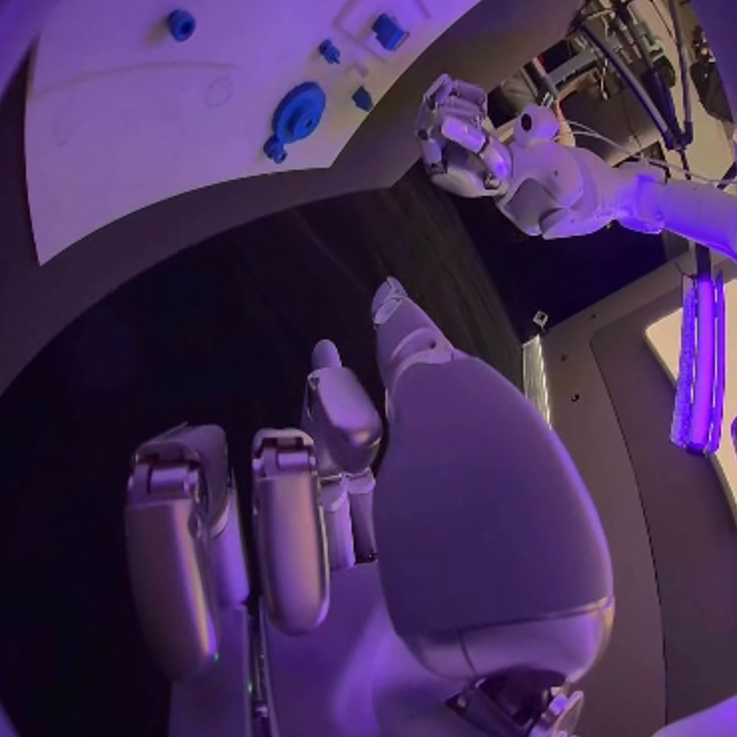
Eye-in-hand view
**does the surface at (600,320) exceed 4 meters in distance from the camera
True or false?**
False.

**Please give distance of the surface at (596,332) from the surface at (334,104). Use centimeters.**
Roughly 258.2 centimeters.

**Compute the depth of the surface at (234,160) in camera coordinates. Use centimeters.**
Roughly 23.0 centimeters.

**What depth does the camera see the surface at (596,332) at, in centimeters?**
Roughly 184.6 centimeters.

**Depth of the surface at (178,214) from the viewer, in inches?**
Roughly 9.0 inches.

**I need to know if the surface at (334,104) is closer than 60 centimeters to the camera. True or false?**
True.

